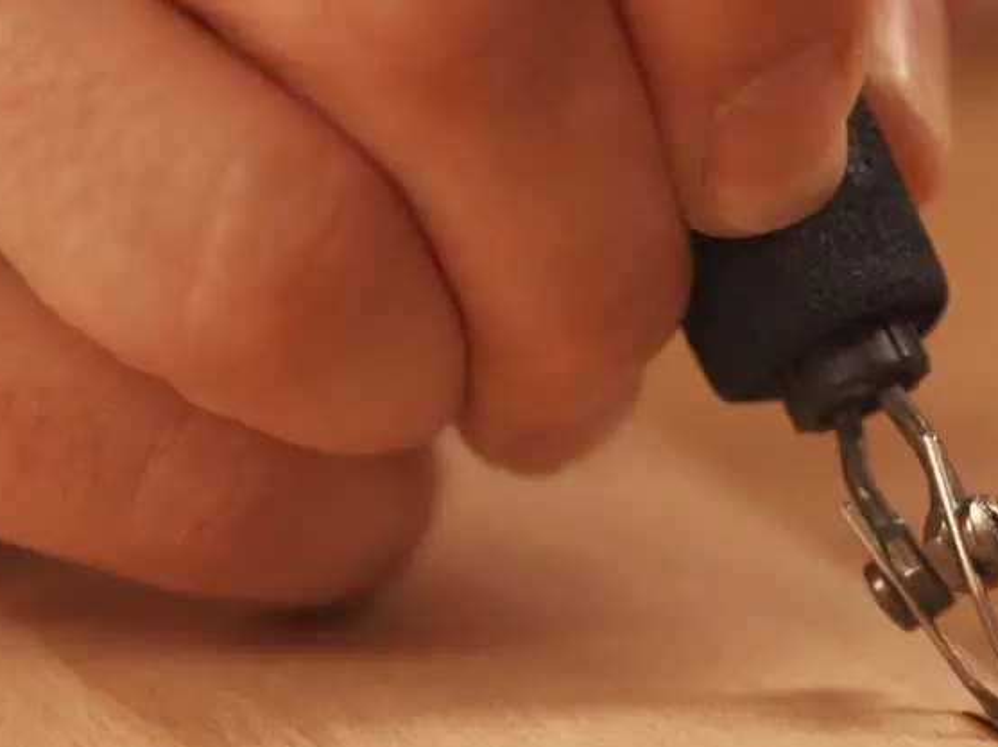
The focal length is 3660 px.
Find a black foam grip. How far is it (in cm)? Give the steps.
Location: (814, 278)
Edge pixels: (699, 366), (912, 205)
Span in the image = sqrt((912 - 699)**2 + (366 - 205)**2) = 267 px
Real span ~ 2.0 cm
Depth = focal length * real span / span in the image = 3660 * 2.0 / 267 = 27.4 cm
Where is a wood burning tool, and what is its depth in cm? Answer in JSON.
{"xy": [853, 375], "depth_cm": 27.1}
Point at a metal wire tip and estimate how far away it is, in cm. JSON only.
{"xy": [954, 561], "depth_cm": 27.0}
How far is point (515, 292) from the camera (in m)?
0.269
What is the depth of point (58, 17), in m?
0.263
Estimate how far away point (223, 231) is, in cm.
26.0
